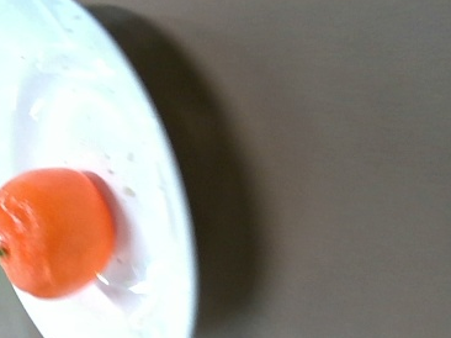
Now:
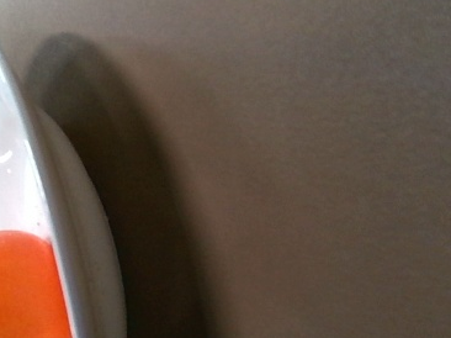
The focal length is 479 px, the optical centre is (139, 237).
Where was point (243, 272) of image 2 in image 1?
[284, 178]
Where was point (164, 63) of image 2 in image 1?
[224, 43]
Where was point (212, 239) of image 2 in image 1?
[260, 160]
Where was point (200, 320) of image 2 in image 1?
[245, 214]
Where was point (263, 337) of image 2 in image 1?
[297, 217]
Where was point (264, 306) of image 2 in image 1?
[299, 198]
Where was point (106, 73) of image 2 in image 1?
[160, 43]
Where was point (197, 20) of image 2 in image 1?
[257, 18]
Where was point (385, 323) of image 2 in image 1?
[379, 195]
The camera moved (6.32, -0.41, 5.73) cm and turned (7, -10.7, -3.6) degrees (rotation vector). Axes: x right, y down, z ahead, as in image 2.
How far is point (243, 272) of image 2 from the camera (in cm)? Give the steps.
In image 1: (284, 178)
Lens distortion: small
Corrected for the turn = (284, 178) rotated by (-7, 10.7, 3.6) degrees = (389, 247)
Shift in x = 389 - 243 = 146 px
Pixels from centre = 389 - 139 = 250 px
Depth = (focal length * move right - pixels from centre * move ahead) / shift = (479 * 6.32 - 250 * 5.73) / 146 = (3027.28 - 1432.5) / 146 = 1594.78 / 146 = 10.9 cm
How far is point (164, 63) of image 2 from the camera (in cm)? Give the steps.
In image 1: (224, 43)
Lens distortion: small
Corrected for the turn = (224, 43) rotated by (-7, 10.7, 3.6) degrees = (326, 108)
Shift in x = 326 - 164 = 162 px
Pixels from centre = 326 - 139 = 187 px
Depth = (focal length * move right - pixels from centre * move ahead) / shift = (479 * 6.32 - 187 * 5.73) / 162 = (3027.28 - 1071.51) / 162 = 1955.77 / 162 = 12.1 cm
